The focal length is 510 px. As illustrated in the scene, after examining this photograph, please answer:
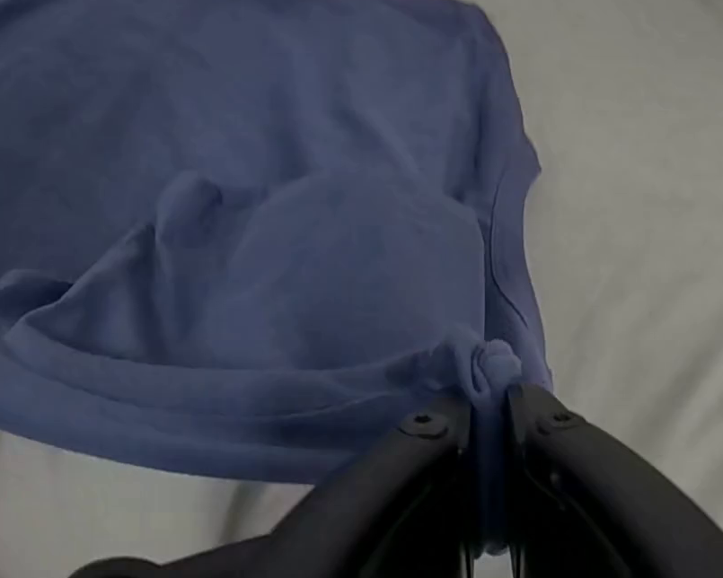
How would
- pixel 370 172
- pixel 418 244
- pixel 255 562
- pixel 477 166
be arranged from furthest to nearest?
pixel 477 166, pixel 370 172, pixel 418 244, pixel 255 562

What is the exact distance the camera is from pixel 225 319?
22.3 centimetres

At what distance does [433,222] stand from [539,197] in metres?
0.09

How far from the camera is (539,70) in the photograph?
15.73 inches

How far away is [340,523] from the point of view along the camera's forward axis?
0.07 m

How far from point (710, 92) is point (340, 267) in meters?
0.45

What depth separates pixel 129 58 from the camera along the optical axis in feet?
1.10

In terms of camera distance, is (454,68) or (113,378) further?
(454,68)

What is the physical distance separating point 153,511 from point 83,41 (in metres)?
0.34

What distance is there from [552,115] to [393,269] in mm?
222

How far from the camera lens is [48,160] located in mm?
272

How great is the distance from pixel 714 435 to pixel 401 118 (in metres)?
0.27

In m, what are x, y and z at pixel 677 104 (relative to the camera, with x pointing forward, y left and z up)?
(0.394, -0.296, 0.168)

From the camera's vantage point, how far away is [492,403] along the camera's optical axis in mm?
107

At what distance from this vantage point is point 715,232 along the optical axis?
30.1 centimetres

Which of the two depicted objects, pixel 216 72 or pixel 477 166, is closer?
pixel 477 166

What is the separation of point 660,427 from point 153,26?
440 mm

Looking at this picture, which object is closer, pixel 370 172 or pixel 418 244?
pixel 418 244

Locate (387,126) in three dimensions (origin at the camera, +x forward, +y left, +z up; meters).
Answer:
(0.312, -0.014, 0.102)

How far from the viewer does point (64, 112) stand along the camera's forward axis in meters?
0.30

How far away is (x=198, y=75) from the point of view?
328 mm

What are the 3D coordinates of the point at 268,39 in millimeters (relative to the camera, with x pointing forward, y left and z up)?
(358, 79, 184)

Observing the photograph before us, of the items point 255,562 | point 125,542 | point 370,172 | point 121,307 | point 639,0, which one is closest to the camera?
point 255,562
